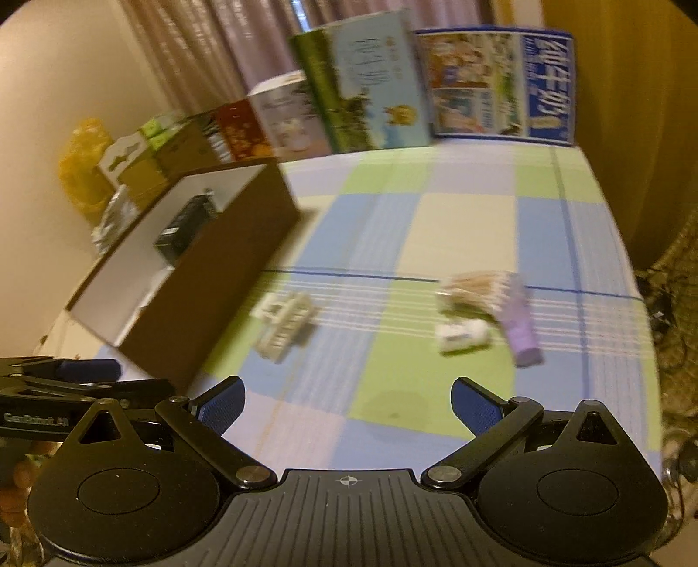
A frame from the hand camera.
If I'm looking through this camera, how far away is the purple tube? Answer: About 0.27 meters.
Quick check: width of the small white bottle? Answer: About 0.03 meters.
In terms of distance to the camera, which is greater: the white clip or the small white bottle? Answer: The white clip.
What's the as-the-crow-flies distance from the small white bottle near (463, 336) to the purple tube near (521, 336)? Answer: About 0.06 meters.
